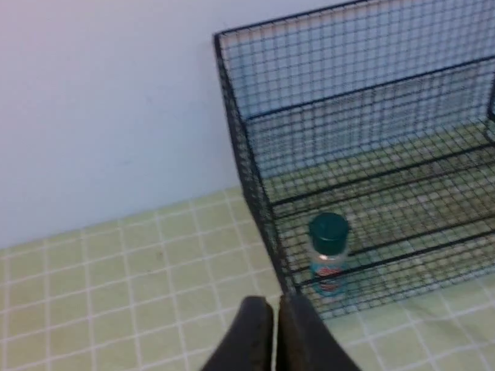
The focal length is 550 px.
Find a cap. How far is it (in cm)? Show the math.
Location: (329, 226)
Edges: (328, 212), (328, 255)
Size in pixels = 255 - 212 = 43 px
Real size: about 4.0 cm
Depth = focal length * real size / size in pixels = 550 * 4.0 / 43 = 51.2 cm
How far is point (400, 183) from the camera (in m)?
0.72
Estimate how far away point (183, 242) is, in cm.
68.7
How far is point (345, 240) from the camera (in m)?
0.50
